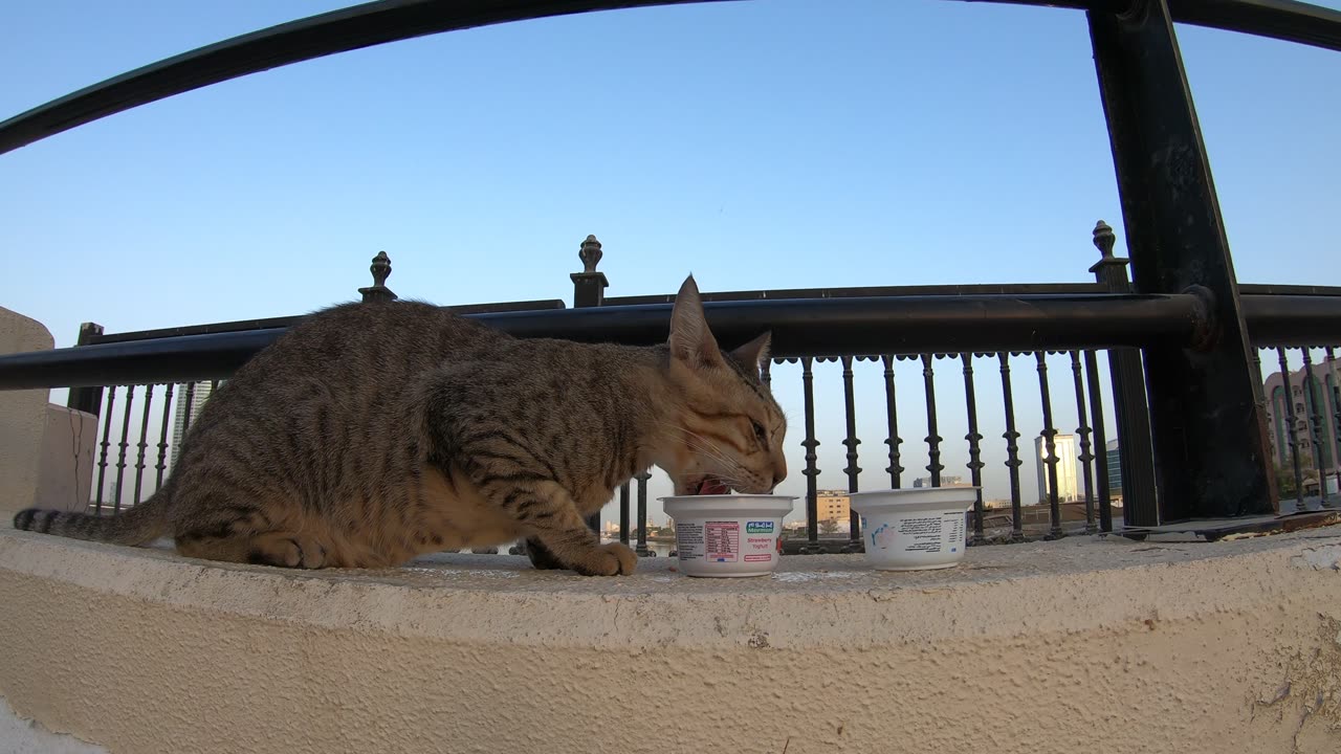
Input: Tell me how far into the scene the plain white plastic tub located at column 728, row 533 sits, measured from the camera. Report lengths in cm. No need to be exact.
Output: 60 centimetres
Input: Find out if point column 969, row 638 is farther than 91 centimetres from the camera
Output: no
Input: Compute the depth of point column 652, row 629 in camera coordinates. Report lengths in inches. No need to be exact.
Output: 17 inches
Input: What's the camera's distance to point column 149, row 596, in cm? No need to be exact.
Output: 53 centimetres
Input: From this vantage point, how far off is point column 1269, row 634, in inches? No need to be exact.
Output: 17 inches
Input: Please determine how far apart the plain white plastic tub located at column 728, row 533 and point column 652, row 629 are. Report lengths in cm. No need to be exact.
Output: 18 centimetres
